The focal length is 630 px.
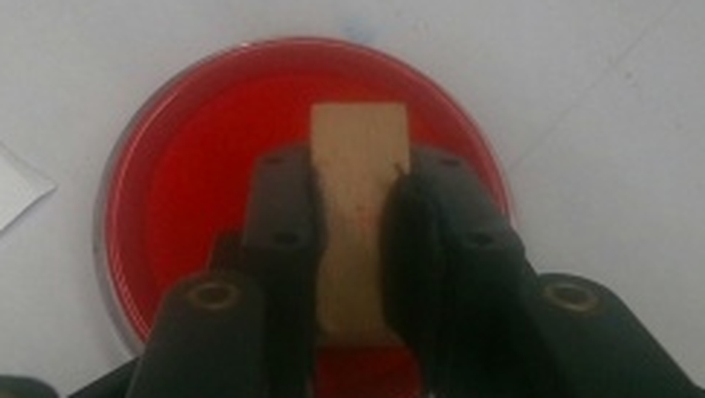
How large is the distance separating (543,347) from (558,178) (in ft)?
0.28

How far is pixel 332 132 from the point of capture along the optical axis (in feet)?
0.32

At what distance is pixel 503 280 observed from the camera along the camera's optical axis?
0.248 ft

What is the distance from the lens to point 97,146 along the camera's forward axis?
13.1 centimetres

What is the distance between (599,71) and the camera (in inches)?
6.19

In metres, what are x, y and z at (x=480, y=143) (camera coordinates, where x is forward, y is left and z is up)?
(0.128, -0.025, 0.011)

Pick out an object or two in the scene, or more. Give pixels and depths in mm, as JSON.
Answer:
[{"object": "small tan block", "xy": [358, 213], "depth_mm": 93}, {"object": "red dish", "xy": [198, 158], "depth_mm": 121}]

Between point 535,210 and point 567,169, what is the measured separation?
0.044ft

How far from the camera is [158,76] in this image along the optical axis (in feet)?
0.46

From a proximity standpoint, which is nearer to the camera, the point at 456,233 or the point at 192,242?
the point at 456,233

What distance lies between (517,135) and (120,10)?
9.7 cm

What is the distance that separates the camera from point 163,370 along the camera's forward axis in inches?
2.34

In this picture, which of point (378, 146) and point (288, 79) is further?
point (288, 79)

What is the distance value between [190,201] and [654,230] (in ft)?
0.33

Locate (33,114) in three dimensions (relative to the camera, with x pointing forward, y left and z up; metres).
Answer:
(0.131, 0.069, 0.018)

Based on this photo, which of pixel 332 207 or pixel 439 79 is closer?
pixel 332 207

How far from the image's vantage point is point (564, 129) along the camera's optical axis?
0.493 ft

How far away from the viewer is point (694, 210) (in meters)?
0.15
